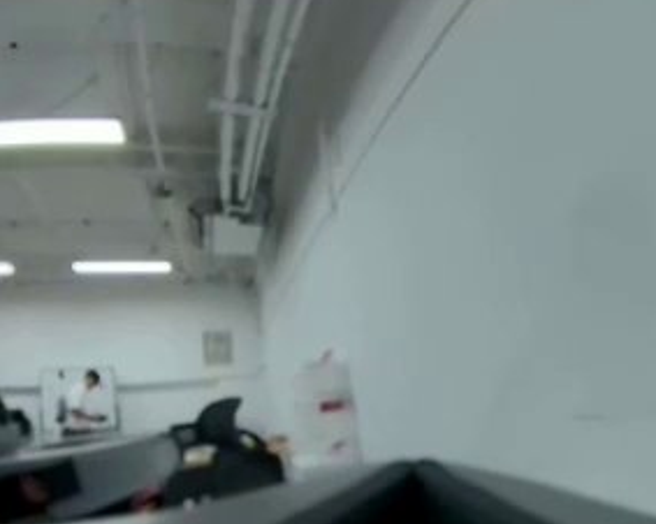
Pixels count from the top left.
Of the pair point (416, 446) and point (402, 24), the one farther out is point (402, 24).
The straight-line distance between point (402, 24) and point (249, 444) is 165.9 cm.
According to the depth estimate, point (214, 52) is 259.6 cm from the camera.
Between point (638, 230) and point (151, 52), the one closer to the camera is point (638, 230).
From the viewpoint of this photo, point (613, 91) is 43.3 cm away.
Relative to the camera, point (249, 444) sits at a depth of 110.7 cm.
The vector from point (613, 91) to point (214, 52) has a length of 290.6 cm.
